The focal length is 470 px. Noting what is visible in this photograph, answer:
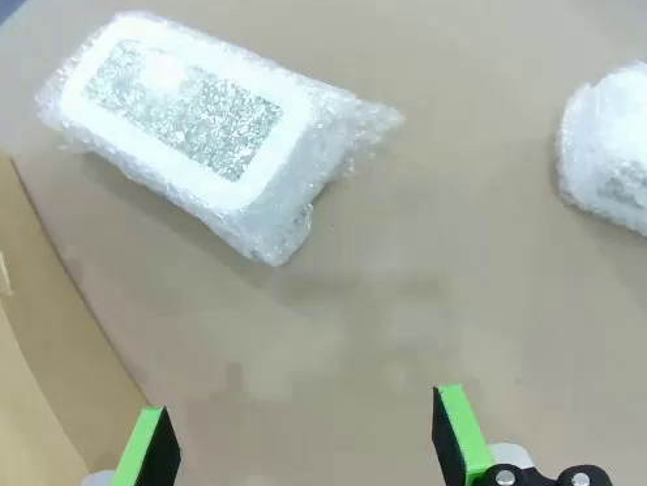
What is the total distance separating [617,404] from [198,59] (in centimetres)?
29.1

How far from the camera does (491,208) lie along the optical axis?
24.9 cm

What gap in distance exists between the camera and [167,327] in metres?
0.255

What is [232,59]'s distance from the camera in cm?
21.6

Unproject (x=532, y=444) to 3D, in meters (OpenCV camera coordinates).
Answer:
(0.116, 0.107, 0.225)

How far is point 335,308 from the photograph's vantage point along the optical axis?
24.8 cm

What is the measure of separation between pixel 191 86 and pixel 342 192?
9.8cm

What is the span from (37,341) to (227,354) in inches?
4.02

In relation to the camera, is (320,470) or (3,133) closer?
(320,470)

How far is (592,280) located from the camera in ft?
0.776

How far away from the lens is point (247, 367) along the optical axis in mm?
247

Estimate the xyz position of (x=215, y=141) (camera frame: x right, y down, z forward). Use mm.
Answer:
(-48, -46, 208)

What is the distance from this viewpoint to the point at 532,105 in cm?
25.6

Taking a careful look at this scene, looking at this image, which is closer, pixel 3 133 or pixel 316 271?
pixel 316 271

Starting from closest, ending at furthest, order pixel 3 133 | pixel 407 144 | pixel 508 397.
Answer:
pixel 508 397
pixel 407 144
pixel 3 133

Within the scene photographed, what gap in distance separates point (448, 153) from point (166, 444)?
0.207 meters

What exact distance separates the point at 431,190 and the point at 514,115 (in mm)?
70

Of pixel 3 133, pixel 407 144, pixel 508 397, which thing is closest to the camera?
pixel 508 397

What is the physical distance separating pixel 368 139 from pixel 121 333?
0.178 metres

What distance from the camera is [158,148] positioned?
0.211 metres

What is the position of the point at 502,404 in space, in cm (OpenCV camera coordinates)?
(9.7, 8.4, 23.1)

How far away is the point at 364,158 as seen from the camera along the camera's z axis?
0.852ft
